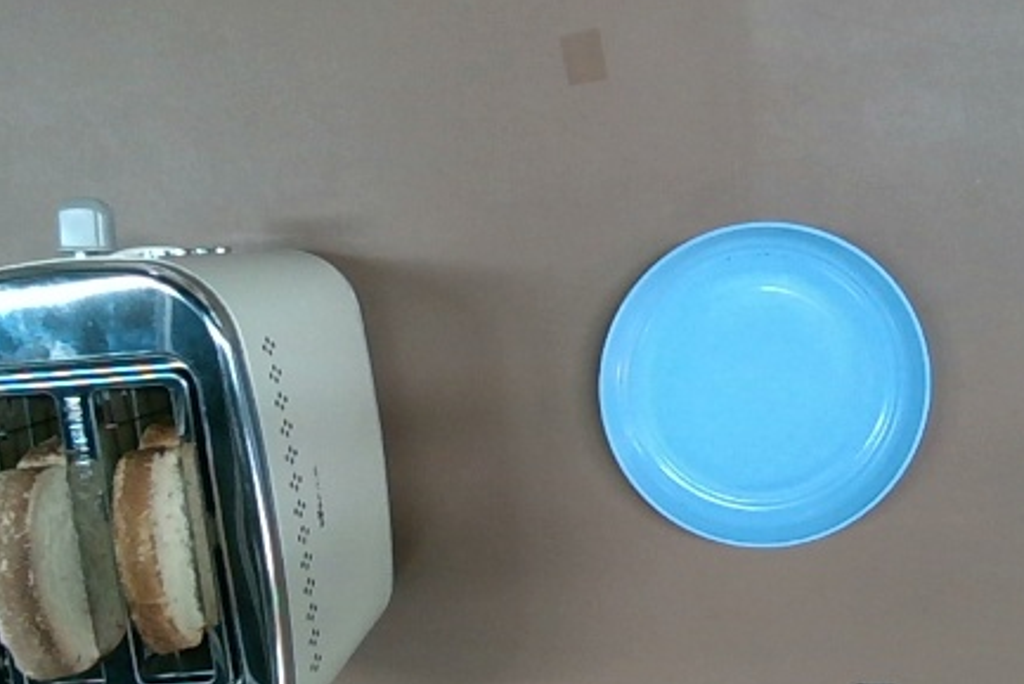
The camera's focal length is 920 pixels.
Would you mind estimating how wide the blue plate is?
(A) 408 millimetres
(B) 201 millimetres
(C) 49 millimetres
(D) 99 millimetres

(B) 201 millimetres

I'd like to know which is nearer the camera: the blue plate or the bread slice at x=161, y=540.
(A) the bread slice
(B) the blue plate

(A) the bread slice

